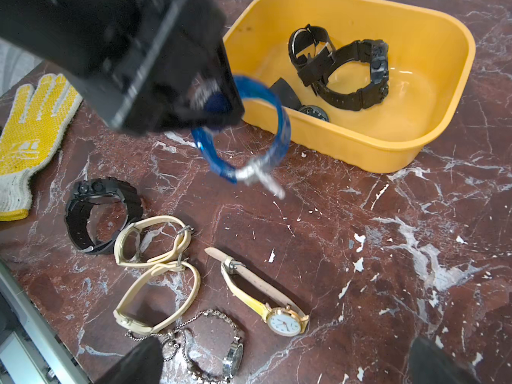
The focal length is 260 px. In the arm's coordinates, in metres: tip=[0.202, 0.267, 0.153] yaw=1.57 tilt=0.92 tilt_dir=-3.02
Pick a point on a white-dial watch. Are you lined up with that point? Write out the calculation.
White-dial watch: pixel (285, 321)
Where the gripper would land if lowered vertically: (310, 341)
Error right in the image ≈ -0.020 m
Error up in the image ≈ 0.014 m
Image right, in the arm's axes = (cos(yaw), sin(yaw)) = (cos(1.57), sin(1.57)) = (0.001, 1.000)
Image up, in the arm's axes = (-sin(yaw), cos(yaw)) = (-1.000, 0.001)
Move = error right * image right + error up * image up = -0.020 * (0.001, 1.000) + 0.014 * (-1.000, 0.001) = (-0.014, -0.020) m
New position = tip + move = (0.202, 0.267) + (-0.014, -0.020) = (0.188, 0.247) m
Distance to move = sqrt((-0.014)^2 + (-0.020)^2) = 0.024 m
Lined up (within 0.02 m)? 0.024 >= 0.02, so no
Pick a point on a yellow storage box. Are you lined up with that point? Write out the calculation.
Yellow storage box: pixel (362, 158)
Where the gripper would land if lowered vertically: (310, 341)
Error right in the image ≈ 0.057 m
Error up in the image ≈ 0.148 m
Image right, in the arm's axes = (cos(yaw), sin(yaw)) = (cos(1.57), sin(1.57)) = (0.001, 1.000)
Image up, in the arm's axes = (-sin(yaw), cos(yaw)) = (-1.000, 0.001)
Move = error right * image right + error up * image up = 0.057 * (0.001, 1.000) + 0.148 * (-1.000, 0.001) = (-0.148, 0.057) m
New position = tip + move = (0.202, 0.267) + (-0.148, 0.057) = (0.054, 0.324) m
Distance to move = sqrt((-0.148)^2 + 0.057^2) = 0.159 m
Lined up (within 0.02 m)? 0.159 >= 0.02, so no
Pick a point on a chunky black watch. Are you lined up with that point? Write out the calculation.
Chunky black watch: pixel (358, 74)
Where the gripper would land if lowered vertically: (310, 341)
Error right in the image ≈ 0.071 m
Error up in the image ≈ 0.278 m
Image right, in the arm's axes = (cos(yaw), sin(yaw)) = (cos(1.57), sin(1.57)) = (0.001, 1.000)
Image up, in the arm's axes = (-sin(yaw), cos(yaw)) = (-1.000, 0.001)
Move = error right * image right + error up * image up = 0.071 * (0.001, 1.000) + 0.278 * (-1.000, 0.001) = (-0.278, 0.071) m
New position = tip + move = (0.202, 0.267) + (-0.278, 0.071) = (-0.076, 0.338) m
Distance to move = sqrt((-0.278)^2 + 0.071^2) = 0.287 m
Lined up (within 0.02 m)? 0.287 >= 0.02, so no
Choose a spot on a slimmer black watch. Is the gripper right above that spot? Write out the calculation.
Slimmer black watch: pixel (309, 47)
Where the gripper would land if lowered vertically: (310, 341)
Error right in the image ≈ 0.011 m
Error up in the image ≈ 0.322 m
Image right, in the arm's axes = (cos(yaw), sin(yaw)) = (cos(1.57), sin(1.57)) = (0.001, 1.000)
Image up, in the arm's axes = (-sin(yaw), cos(yaw)) = (-1.000, 0.001)
Move = error right * image right + error up * image up = 0.011 * (0.001, 1.000) + 0.322 * (-1.000, 0.001) = (-0.322, 0.011) m
New position = tip + move = (0.202, 0.267) + (-0.322, 0.011) = (-0.120, 0.278) m
Distance to move = sqrt((-0.322)^2 + 0.011^2) = 0.322 m
Lined up (within 0.02 m)? 0.322 >= 0.02, so no
